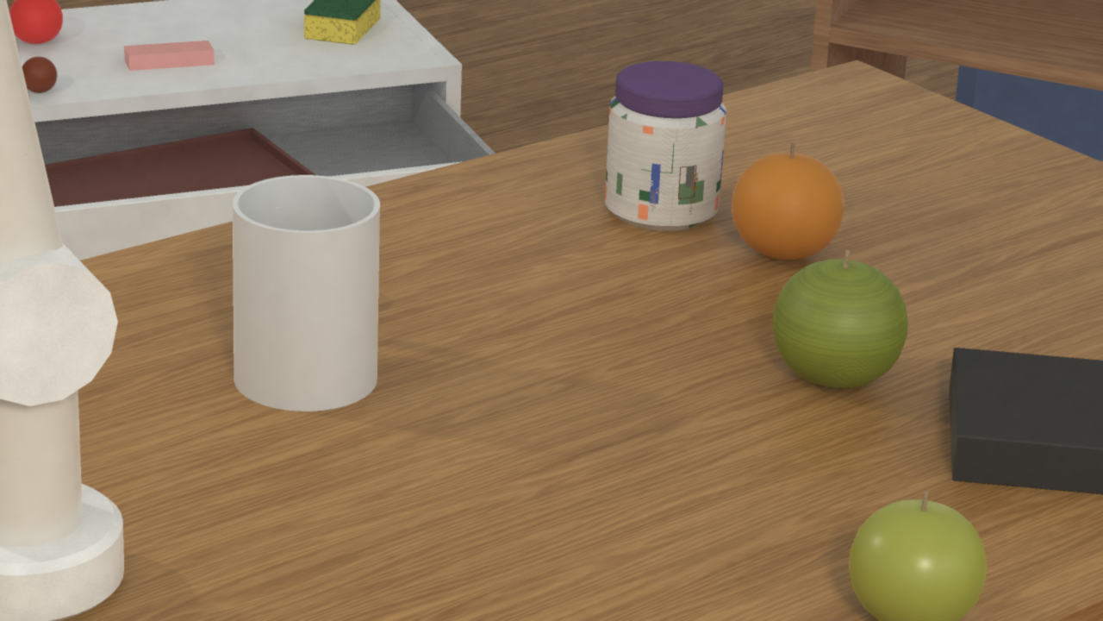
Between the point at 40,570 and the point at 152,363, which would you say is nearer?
the point at 40,570

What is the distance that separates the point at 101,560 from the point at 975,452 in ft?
1.576

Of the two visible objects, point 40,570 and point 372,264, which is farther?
point 372,264

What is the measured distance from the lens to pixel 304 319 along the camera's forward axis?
1.522 metres

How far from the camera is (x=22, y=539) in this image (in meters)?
1.329

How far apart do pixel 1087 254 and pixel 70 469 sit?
756mm

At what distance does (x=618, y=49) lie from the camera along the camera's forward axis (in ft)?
15.013

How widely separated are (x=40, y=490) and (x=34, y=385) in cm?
6.4

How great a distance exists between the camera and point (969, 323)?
1.690 metres

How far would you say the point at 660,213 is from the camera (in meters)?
1.788

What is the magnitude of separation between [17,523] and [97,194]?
5.437 ft

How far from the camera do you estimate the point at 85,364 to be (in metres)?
1.291

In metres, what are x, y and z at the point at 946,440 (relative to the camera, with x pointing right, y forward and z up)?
(0.224, 1.547, -0.073)

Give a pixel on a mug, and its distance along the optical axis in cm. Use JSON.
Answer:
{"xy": [305, 291], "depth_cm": 151.5}

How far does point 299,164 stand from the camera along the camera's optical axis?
302.1 cm

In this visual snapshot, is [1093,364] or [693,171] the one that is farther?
[693,171]

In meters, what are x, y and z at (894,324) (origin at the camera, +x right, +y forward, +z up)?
(0.197, 1.570, -0.008)

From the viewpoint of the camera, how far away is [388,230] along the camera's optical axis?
178.2cm
